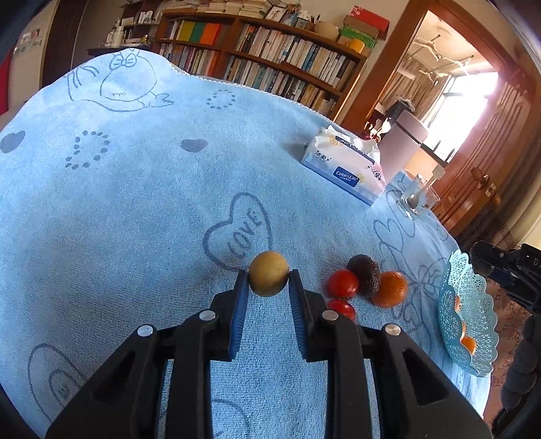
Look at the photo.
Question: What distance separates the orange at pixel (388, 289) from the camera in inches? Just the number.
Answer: 6.2

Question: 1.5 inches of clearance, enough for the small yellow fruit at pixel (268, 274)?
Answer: yep

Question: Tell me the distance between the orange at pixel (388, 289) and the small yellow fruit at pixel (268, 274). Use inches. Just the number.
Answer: 4.7

